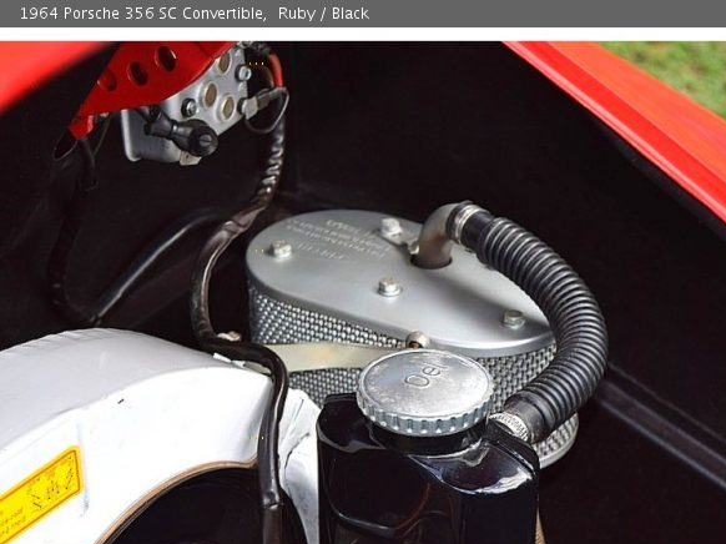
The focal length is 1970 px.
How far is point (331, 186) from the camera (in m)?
1.32
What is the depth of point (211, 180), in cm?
125.9
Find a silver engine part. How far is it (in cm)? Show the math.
Pixel: (391, 302)
Opposite edges: (248, 255), (550, 357)
Apparent span = √((550 − 248)² + (357 − 255)²) = 319 px
Actual span ≈ 18.5 cm
Distance = focal length × actual span / apparent span = 1970 × 18.5 / 319 = 114.2 cm
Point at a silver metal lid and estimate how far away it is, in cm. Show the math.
Pixel: (424, 392)
Opposite edges: (357, 392), (492, 393)
Apparent span = √((492 − 357)² + (393 − 392)²) = 135 px
Actual span ≈ 6.4 cm
Distance = focal length × actual span / apparent span = 1970 × 6.4 / 135 = 93.4 cm
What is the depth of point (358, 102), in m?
1.28
